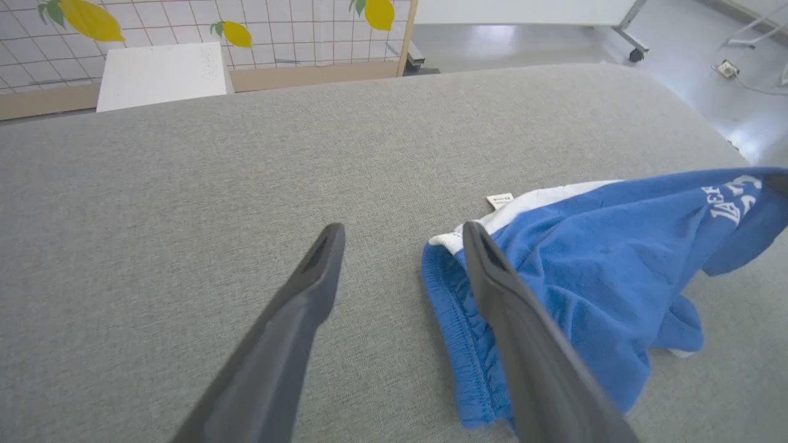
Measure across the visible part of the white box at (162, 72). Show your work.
Physical span ≈ 22.6 cm
Edges: (102, 81), (225, 64)
Span in the image = sqrt((225 - 102)^2 + (81 - 64)^2) = 124 px
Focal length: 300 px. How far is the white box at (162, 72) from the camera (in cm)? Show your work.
Depth = focal length * physical span / span in the image = 300 * 22.6 / 124 = 54.7 cm
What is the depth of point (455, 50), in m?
1.09
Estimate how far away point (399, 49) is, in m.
0.83
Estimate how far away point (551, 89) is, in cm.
39.0
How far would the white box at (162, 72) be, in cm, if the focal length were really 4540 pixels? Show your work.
Depth = focal length * physical span / span in the image = 4540 * 22.6 / 124 = 827.5 cm
